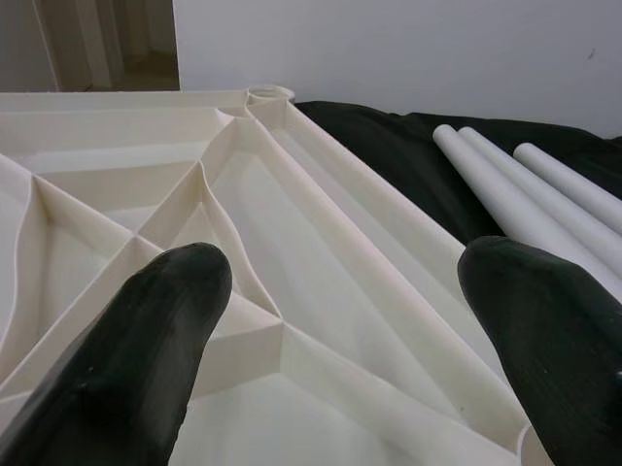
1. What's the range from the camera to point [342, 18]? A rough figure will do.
Around 0.47 meters.
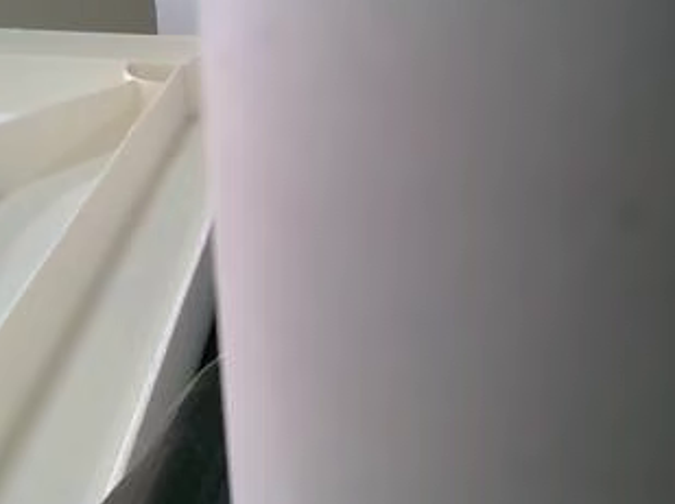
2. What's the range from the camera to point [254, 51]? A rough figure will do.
Around 0.05 meters.
